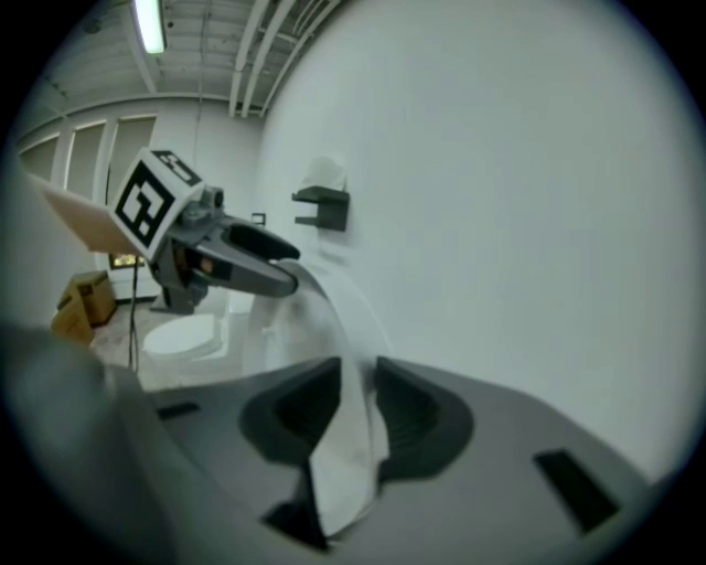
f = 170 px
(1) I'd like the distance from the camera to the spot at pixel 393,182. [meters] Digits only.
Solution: 0.281
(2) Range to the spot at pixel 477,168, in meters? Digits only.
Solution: 0.171
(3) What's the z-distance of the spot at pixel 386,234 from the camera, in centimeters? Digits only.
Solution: 30.8
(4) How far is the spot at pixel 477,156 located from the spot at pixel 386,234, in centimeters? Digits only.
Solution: 19.7
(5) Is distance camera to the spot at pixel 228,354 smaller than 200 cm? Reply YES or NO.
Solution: YES
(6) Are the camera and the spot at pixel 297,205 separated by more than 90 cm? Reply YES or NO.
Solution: NO
